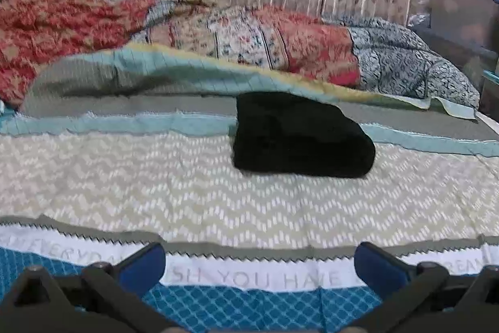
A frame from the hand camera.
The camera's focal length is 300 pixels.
- the black pants near (303, 137) width estimate: 21.2 cm
- the bedspread near (159, 188) depth estimate: 39.8 cm
- estimated 3D distance, the bedspread near (159, 188) to the black pants near (303, 137): 21.6 cm
